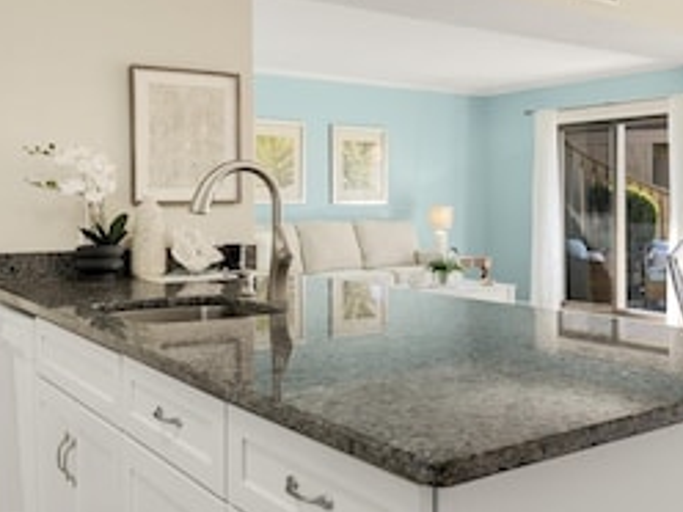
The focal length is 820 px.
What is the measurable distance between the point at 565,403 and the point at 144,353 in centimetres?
82

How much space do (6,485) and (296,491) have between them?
1967mm

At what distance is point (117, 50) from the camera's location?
321 cm

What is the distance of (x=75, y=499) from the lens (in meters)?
2.16

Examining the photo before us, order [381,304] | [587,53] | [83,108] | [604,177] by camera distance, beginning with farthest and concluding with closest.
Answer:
[604,177], [587,53], [83,108], [381,304]

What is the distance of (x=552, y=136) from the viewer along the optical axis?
751 cm

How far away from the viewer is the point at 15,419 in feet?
9.14

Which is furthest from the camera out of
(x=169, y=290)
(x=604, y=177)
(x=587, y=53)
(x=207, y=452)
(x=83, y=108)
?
(x=604, y=177)

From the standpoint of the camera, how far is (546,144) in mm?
7554

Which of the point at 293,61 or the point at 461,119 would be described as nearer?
the point at 293,61

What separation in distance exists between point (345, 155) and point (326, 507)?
6798 millimetres

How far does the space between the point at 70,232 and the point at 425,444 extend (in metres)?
2.52

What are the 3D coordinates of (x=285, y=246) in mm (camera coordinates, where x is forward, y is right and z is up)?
(2477, -150, 35)

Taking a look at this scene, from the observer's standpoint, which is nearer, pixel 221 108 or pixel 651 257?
pixel 221 108

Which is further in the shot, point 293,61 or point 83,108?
point 293,61

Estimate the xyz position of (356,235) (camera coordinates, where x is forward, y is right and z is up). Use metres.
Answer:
(7.62, 0.17, 0.21)

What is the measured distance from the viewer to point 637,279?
7.04 metres

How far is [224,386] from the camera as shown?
1.31 m

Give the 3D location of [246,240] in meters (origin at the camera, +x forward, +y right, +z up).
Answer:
(3.54, -0.37, 0.07)

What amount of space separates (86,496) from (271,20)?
3.82 metres

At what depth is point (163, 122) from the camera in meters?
3.31

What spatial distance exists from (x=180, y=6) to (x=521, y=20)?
1600 millimetres

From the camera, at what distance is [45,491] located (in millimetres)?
2423
